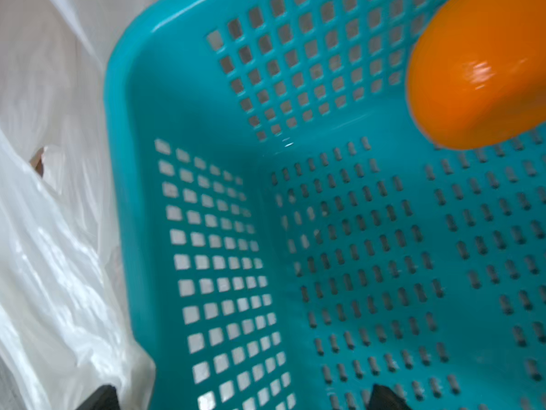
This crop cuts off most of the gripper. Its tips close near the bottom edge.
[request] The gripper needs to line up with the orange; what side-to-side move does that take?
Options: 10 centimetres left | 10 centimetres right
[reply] 10 centimetres right
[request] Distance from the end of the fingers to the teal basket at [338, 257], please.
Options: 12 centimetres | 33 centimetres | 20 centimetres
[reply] 12 centimetres
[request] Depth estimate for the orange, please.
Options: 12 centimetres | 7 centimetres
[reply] 12 centimetres
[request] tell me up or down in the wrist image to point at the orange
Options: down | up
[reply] up
